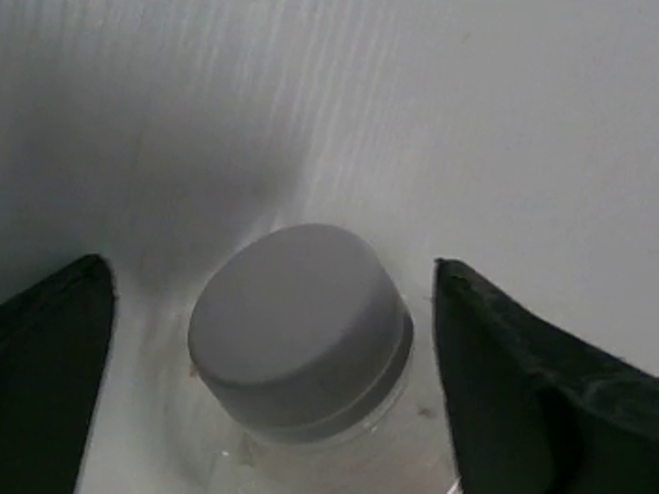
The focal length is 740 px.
The point at (x=160, y=179) nearer to the lens than the point at (x=434, y=194)?
1: Yes 2: No
=> 1
How far away does the point at (x=183, y=158) sit from the point where this was shot?
1: 3 cm 2: 15 cm 3: 7 cm 4: 1 cm
=> 2
From the camera, how far is the point at (x=415, y=92)?
1: 18 cm 2: 35 cm
=> 1
please estimate depth for the point at (x=151, y=245)
1: 31 cm 2: 15 cm
=> 2
Distance, the point at (x=451, y=211) to the point at (x=415, y=92)?
1: 9 cm 2: 4 cm
=> 2
Is it the point at (x=451, y=211) or the point at (x=577, y=213) that's farther from the camera?
1: the point at (x=577, y=213) 2: the point at (x=451, y=211)
=> 1
